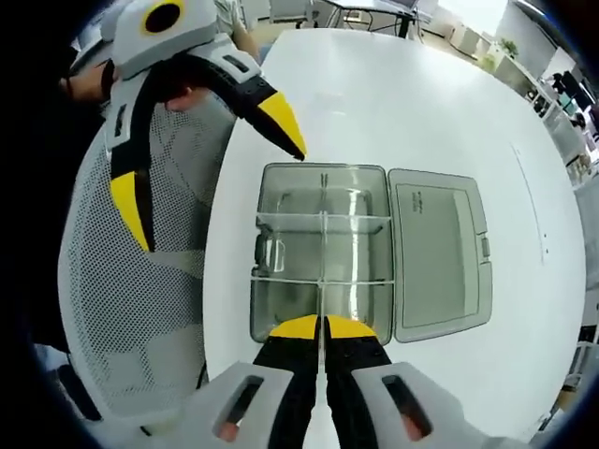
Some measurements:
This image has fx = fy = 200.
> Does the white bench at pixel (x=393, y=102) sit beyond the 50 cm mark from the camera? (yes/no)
no
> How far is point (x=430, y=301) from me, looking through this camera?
~15.0 cm
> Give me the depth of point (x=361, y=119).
~25.3 cm
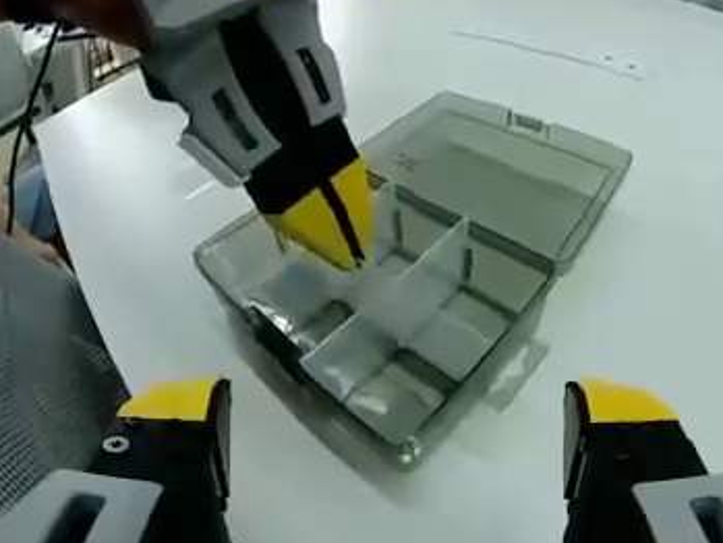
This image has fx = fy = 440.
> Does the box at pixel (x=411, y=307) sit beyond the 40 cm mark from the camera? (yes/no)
no
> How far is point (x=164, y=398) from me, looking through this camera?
~9.9 cm
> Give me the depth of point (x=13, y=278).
~23.5 cm
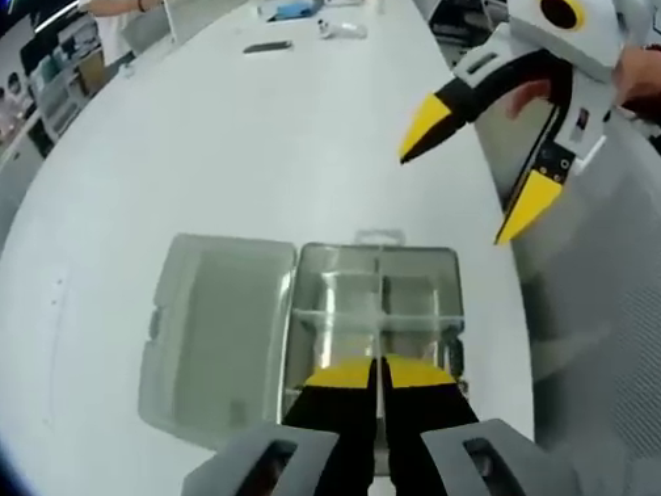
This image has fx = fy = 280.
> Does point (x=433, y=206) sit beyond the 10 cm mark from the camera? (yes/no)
yes
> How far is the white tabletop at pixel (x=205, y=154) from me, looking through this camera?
~34.1 cm
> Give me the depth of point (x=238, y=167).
~31.9 cm
